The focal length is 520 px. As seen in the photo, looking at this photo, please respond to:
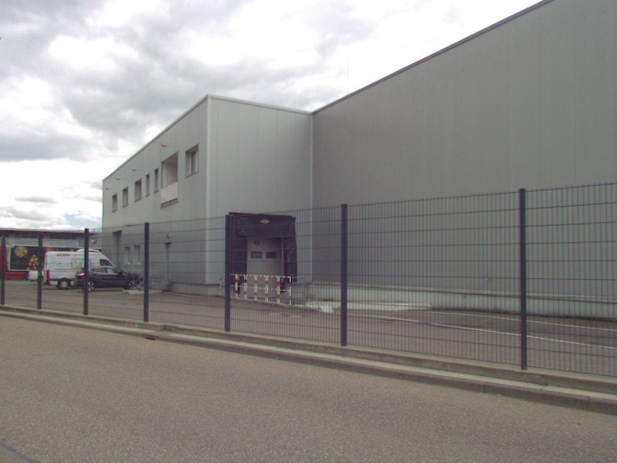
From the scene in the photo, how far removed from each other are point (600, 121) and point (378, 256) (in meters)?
10.2

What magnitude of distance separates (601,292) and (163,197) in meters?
23.6

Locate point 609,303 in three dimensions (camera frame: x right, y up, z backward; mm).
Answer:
(8100, -1912, -14697)

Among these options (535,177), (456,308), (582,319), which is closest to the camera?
(582,319)

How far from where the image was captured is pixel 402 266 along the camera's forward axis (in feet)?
71.4

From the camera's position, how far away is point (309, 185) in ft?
91.4

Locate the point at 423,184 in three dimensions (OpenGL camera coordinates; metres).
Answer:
(4.51, 1.77, -20.94)

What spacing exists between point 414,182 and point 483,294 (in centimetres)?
547

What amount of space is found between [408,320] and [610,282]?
548 cm

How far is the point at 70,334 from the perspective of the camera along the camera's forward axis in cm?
1016

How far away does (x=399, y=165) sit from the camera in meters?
22.2

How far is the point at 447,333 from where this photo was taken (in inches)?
452

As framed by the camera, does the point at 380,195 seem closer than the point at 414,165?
No

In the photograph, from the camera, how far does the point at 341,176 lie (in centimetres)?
2573

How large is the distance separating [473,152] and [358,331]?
1034 centimetres

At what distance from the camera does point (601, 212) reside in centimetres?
1515

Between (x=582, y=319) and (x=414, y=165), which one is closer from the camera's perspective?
(x=582, y=319)

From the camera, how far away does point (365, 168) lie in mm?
24157

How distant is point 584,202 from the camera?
1555 cm

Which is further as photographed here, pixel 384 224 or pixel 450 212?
pixel 384 224

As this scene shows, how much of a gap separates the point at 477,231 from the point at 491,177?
73.7 inches

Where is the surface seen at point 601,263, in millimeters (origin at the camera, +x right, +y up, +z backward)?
(8074, -860, -15059)

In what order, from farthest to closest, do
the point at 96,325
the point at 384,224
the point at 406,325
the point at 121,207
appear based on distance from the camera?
the point at 121,207 > the point at 384,224 > the point at 406,325 > the point at 96,325
